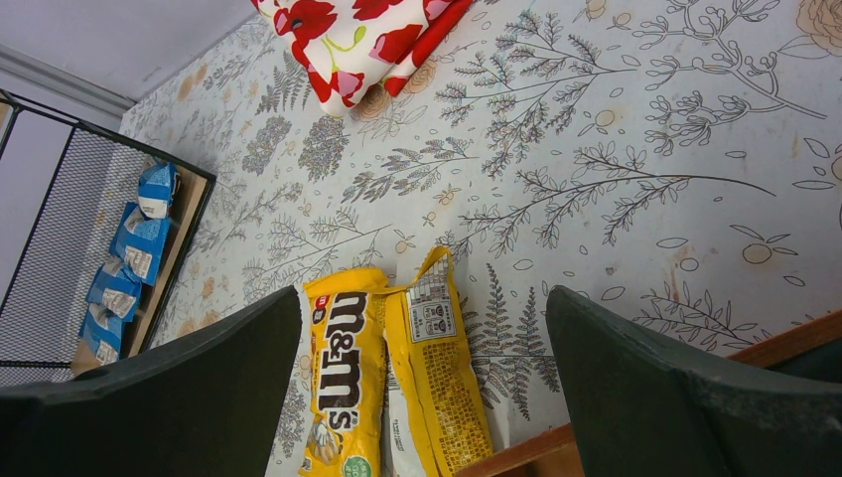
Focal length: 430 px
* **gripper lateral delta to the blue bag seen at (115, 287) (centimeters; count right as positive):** -31.5
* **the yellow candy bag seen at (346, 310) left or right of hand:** left
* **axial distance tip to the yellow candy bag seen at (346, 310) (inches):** 2.1
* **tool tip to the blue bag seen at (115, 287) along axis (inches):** 6.4
